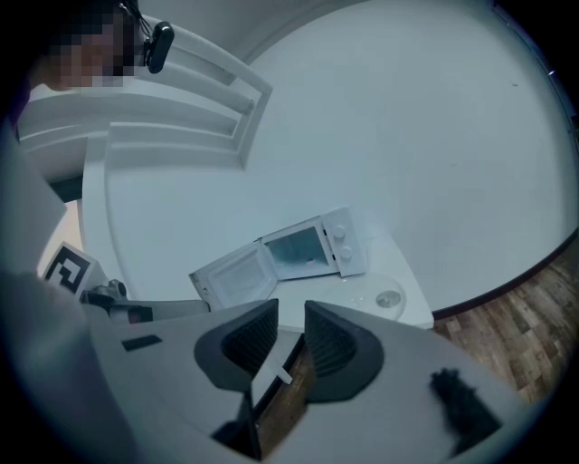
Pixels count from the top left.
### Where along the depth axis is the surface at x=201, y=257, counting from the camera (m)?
Close to 0.625 metres.

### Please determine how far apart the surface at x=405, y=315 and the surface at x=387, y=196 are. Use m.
Roughly 0.591 metres in a straight line.

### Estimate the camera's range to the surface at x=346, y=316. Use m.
I'd say 0.074 metres.

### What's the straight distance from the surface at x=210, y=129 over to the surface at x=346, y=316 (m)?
Looks like 1.287 metres.

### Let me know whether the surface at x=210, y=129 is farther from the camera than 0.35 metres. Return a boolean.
true

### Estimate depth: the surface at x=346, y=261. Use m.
Roughly 0.451 metres from the viewpoint.

